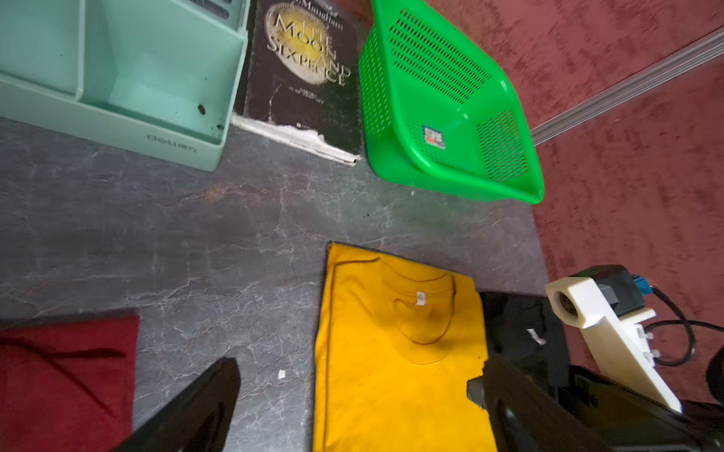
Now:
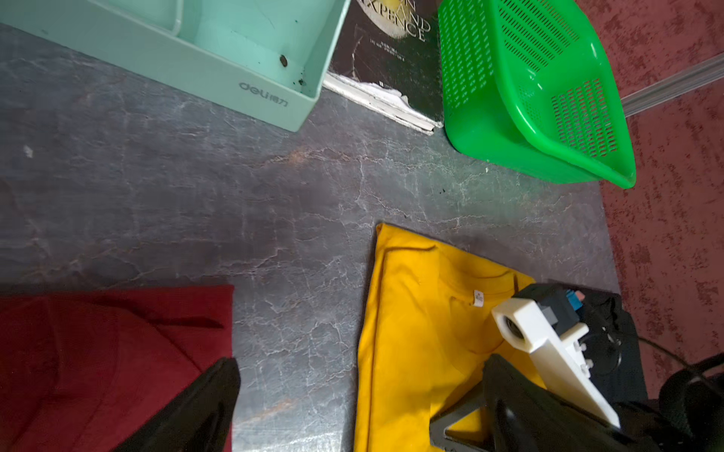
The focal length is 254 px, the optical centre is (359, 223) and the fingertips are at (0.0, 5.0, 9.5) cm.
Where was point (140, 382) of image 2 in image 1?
[30, 414]
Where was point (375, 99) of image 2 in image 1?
[294, 138]
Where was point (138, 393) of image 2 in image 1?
[27, 424]
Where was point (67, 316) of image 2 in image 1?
out of view
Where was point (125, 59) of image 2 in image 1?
[31, 119]
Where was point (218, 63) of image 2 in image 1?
[121, 121]
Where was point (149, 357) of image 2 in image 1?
[40, 390]
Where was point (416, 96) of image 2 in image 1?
[334, 133]
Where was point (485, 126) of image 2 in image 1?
[398, 159]
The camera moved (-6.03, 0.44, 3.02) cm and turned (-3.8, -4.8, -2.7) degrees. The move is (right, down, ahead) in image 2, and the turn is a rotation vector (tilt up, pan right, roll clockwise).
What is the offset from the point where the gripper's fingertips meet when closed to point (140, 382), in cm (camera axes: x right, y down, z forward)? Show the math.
Same point in image 1: (30, 414)
Lens distortion: small
With the camera's turn undone = (30, 414) rotated by (3.8, 4.8, 2.7) degrees = (86, 360)
Disparity in x = 86 - 140 = -54 px
Pixels from centre = 86 - 359 = -273 px
Depth = (focal length · move right - pixels from centre · move ahead) / disparity = (254 · (-6.03) - (-273) · 3.02) / (-54) = (-1531.62 - (-824.46)) / (-54) = -707.16 / (-54) = 13.1 cm
Right of the camera ≈ -11.4 cm
Down from the camera ≈ 7.7 cm
From the fingertips = (right, down, depth) - fingertips = (-11.4, 7.7, 13.1) - (0.0, 5.0, 9.5) = (-11.4, 2.7, 3.6) cm
Between the fingers? no
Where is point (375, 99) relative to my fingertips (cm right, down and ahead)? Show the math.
Same point in image 1: (294, 138)
Lens distortion: small
With the camera's turn undone = (294, 138) rotated by (3.8, 4.8, 2.7) degrees = (319, 118)
Disparity in x = 319 - 375 = -56 px
Pixels from centre = 319 - 359 = -40 px
Depth = (focal length · move right - pixels from centre · move ahead) / disparity = (254 · (-6.03) - (-40) · 3.02) / (-56) = (-1531.62 - (-120.8)) / (-56) = -1410.82 / (-56) = 25.2 cm
Right of the camera ≈ 1.6 cm
Down from the camera ≈ -11.5 cm
From the fingertips = (right, down, depth) - fingertips = (1.6, -11.5, 25.2) - (0.0, 5.0, 9.5) = (1.6, -16.5, 15.7) cm
Between the fingers? no
